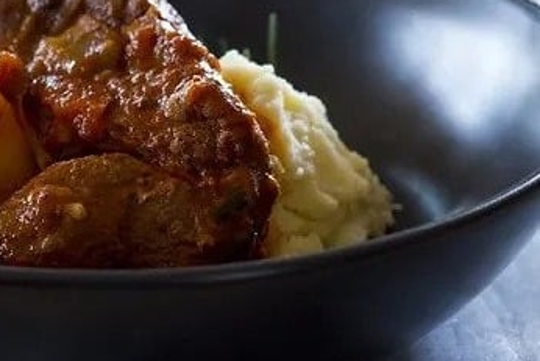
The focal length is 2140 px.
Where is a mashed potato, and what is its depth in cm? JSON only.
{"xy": [309, 167], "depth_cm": 51.2}
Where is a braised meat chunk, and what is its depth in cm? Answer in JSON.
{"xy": [42, 139], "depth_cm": 49.1}
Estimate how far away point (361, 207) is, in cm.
53.3
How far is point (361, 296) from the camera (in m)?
0.431
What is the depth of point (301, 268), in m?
0.420
